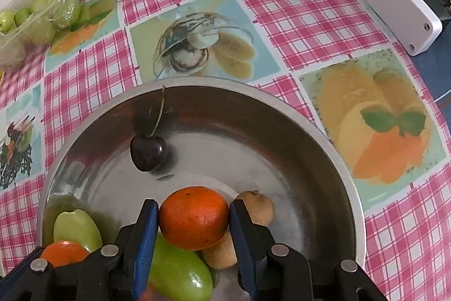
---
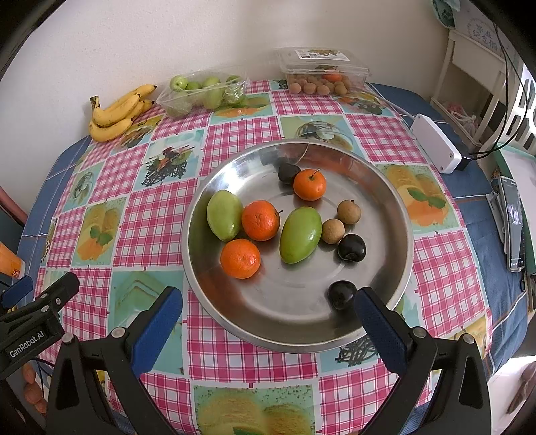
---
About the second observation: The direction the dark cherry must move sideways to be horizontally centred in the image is left.
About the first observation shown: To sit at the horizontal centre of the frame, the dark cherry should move right.
